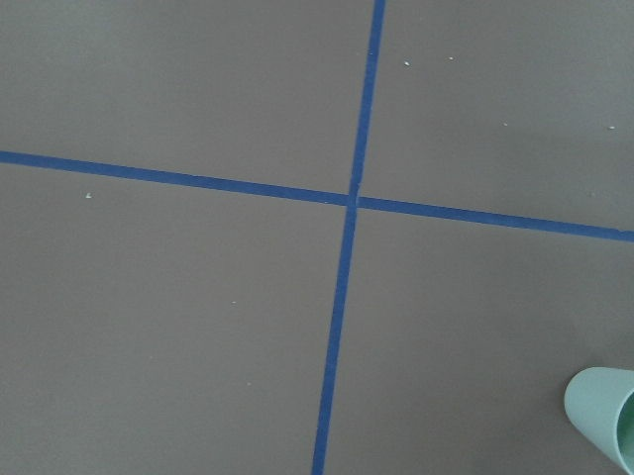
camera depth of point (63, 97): 39.1 cm
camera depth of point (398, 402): 38.4 cm
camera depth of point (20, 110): 38.9 cm
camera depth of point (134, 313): 38.5 cm
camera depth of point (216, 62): 39.5 cm
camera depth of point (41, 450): 37.7 cm
